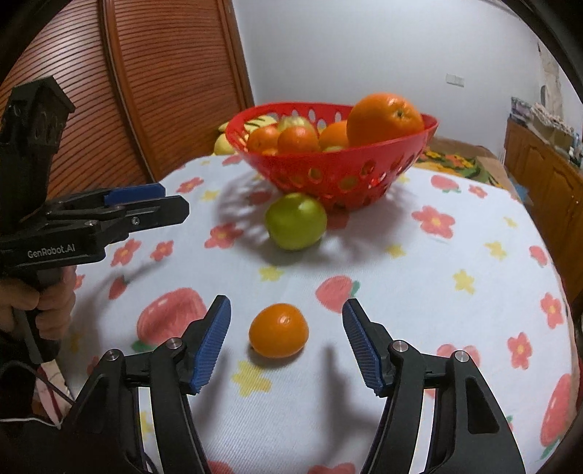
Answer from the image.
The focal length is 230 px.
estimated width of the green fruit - 52mm
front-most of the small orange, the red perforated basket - the small orange
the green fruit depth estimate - 179mm
